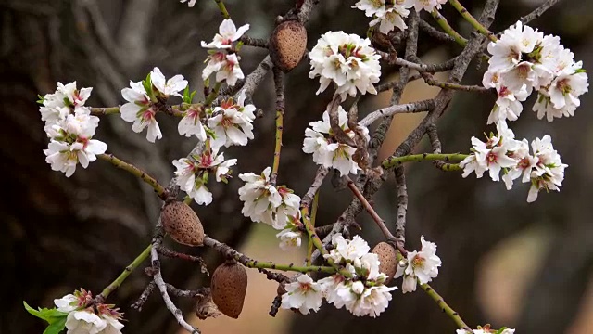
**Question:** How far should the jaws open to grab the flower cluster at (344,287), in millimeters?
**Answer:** roughly 66 mm

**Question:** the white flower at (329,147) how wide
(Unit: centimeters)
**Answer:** roughly 4.1 cm

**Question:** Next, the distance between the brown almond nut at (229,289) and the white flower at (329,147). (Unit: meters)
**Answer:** roughly 0.125 m

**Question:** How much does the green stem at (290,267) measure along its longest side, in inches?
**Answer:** roughly 2.3 in

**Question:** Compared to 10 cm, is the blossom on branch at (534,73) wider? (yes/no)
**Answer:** no

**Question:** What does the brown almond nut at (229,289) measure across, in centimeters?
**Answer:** roughly 2.4 cm

